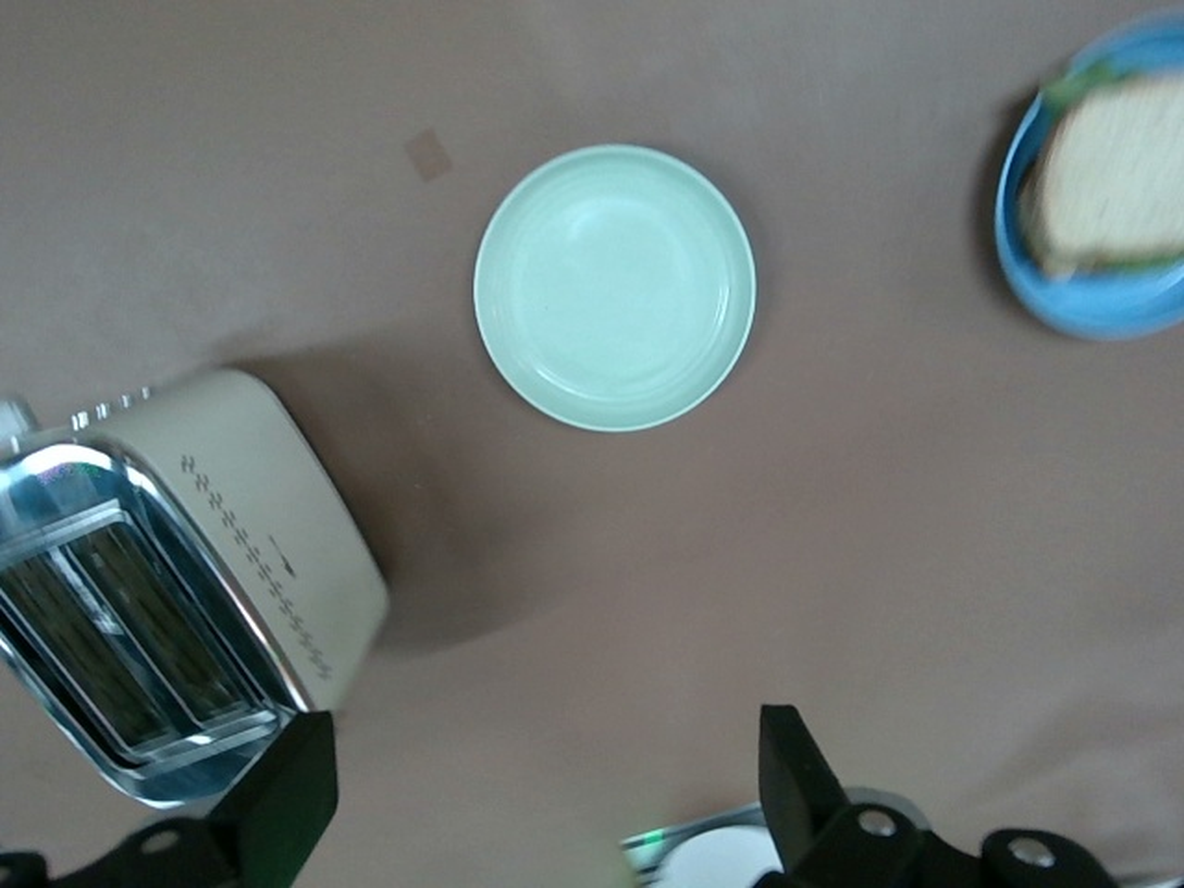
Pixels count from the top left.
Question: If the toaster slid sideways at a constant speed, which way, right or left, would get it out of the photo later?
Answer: Right

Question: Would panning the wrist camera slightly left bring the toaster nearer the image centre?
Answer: Yes

